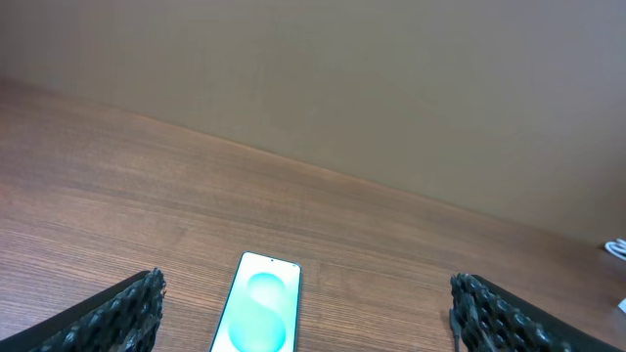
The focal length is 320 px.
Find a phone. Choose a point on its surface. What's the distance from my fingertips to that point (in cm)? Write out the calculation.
Where the fingertips would meet: at (310, 289), depth ~ 9.5 cm
Phone: at (257, 328), depth ~ 27.8 cm
Ahead = object depth - fingertip depth = 27.8 - 9.5 = 18.3 cm
Right of the fingertips ~ -4.8 cm
Down from the fingertips ~ 10.0 cm
Total distance = sqrt(ahead**2 + right**2 + down**2) = sqrt(18.3**2 + (-4.8)**2 + 10.0**2) = 21.4 cm
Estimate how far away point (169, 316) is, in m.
0.271
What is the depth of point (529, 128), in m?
0.618
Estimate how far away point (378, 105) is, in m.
0.595
